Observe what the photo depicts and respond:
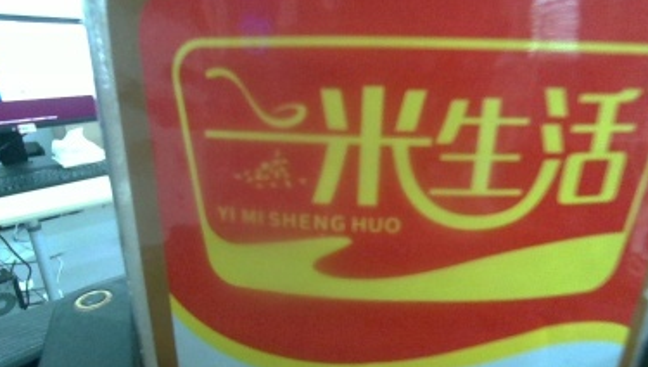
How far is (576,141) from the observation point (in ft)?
0.151

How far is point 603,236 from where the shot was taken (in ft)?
0.165

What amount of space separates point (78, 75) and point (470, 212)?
5.328 ft

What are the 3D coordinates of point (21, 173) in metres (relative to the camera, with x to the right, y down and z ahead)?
(-1.016, -0.032, 1.230)

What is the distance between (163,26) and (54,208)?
1260 millimetres

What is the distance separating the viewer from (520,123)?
4.5 centimetres

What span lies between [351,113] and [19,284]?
1702 mm

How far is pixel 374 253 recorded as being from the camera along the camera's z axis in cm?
4.9

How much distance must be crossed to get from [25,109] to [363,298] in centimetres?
159.4

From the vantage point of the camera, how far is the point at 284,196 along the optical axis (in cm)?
4.7

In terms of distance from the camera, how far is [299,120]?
0.045 meters

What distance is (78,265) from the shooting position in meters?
1.521

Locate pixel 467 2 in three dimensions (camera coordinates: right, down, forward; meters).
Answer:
(0.016, -0.020, 0.041)

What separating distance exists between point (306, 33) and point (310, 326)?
38mm

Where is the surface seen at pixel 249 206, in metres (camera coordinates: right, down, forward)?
(-0.010, 0.003, 0.048)

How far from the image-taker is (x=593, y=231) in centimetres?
5.0

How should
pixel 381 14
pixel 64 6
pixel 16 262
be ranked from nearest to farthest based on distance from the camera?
1. pixel 381 14
2. pixel 64 6
3. pixel 16 262

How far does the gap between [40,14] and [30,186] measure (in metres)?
0.571

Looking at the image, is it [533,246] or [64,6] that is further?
[64,6]

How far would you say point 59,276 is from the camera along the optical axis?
4.840ft

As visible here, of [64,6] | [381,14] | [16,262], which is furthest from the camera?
[16,262]

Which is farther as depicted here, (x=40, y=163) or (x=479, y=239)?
(x=40, y=163)
